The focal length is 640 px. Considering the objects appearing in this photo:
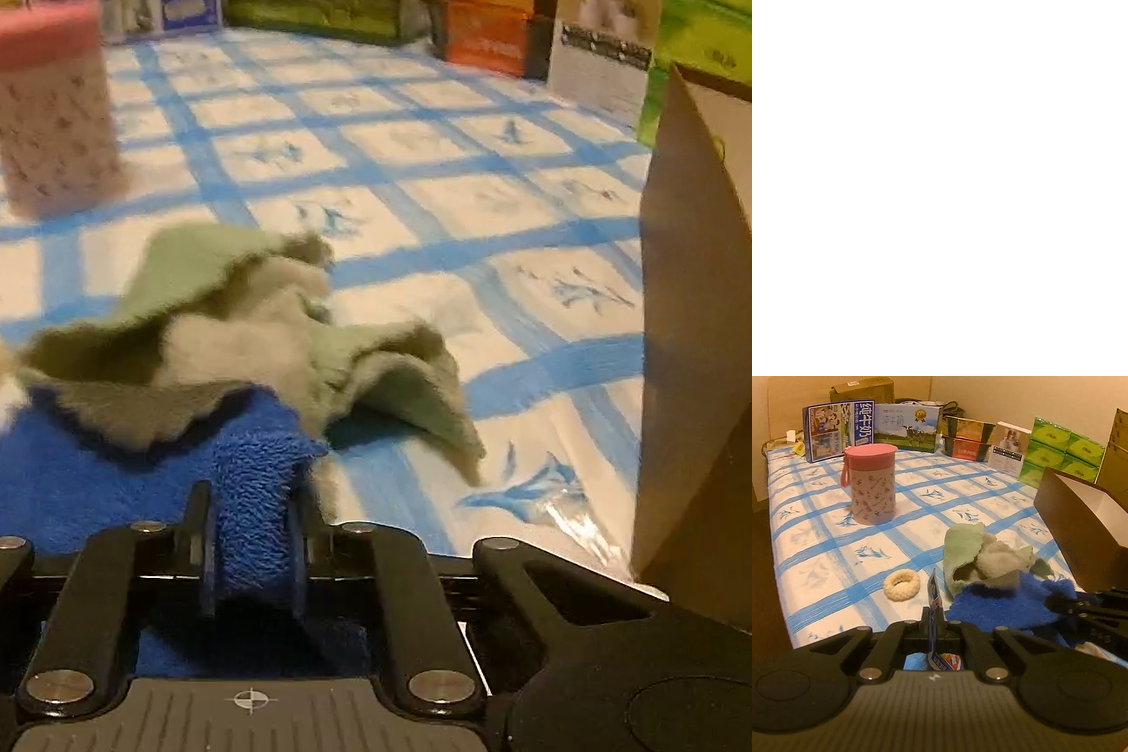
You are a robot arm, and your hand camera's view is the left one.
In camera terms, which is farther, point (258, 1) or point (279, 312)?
point (258, 1)

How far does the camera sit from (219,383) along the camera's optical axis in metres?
0.213

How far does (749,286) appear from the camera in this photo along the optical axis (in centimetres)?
17.5

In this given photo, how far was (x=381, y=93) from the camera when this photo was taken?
24.61 inches

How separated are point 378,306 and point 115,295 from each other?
0.139m

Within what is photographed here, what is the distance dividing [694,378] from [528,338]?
11.6 centimetres

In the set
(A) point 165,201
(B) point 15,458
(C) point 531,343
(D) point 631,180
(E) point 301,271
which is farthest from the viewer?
(D) point 631,180

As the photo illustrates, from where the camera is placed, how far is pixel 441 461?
0.847 ft

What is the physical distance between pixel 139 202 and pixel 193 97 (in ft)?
0.803

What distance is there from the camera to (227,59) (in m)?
0.707

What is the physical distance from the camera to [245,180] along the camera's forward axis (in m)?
0.442

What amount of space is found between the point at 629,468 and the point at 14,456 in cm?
24.3

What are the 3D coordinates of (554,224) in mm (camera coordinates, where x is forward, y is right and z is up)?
(425, 124, 100)

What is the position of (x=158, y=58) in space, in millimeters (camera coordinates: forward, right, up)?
(708, -257, 396)

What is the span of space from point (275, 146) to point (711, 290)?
37.0 cm

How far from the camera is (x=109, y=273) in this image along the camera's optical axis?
338 mm

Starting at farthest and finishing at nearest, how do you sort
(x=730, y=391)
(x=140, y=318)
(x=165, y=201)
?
(x=165, y=201) > (x=140, y=318) > (x=730, y=391)

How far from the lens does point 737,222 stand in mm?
198

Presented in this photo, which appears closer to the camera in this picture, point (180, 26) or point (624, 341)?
point (624, 341)

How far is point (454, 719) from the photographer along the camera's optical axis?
0.188ft

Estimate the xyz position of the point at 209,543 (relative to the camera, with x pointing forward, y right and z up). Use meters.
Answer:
(0.097, -0.025, -0.026)

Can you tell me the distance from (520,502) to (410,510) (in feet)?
0.144

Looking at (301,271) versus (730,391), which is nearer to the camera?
(730,391)
